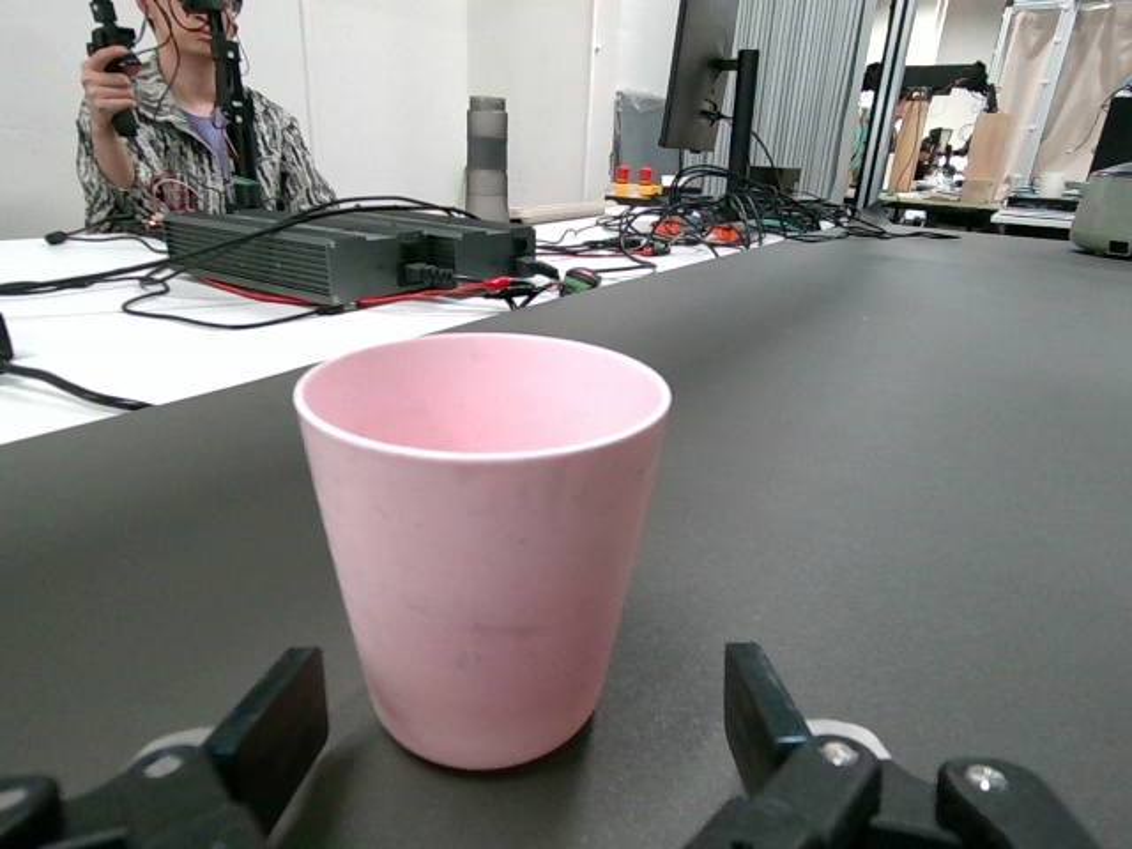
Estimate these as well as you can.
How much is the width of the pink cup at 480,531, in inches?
2.5 in.
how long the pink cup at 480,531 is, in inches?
3.9 in.
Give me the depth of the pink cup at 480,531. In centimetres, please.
11.5 cm.
